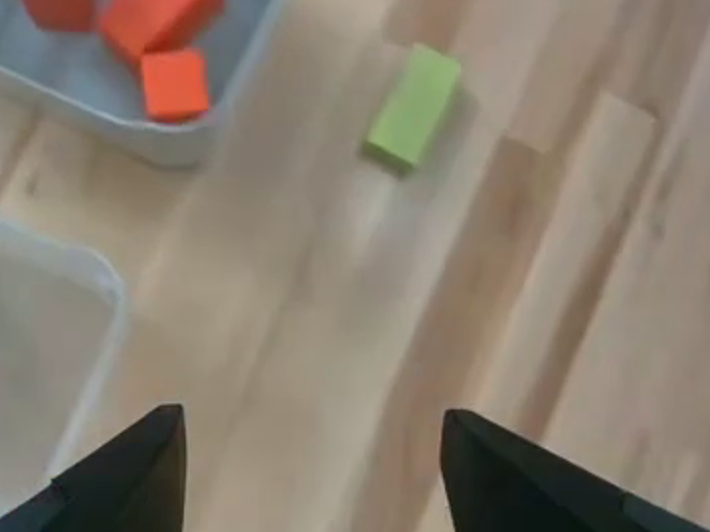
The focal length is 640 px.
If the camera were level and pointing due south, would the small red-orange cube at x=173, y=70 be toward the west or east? east
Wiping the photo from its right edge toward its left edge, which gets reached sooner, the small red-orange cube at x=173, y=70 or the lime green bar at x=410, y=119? the lime green bar
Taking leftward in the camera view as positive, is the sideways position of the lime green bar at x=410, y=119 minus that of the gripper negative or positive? negative
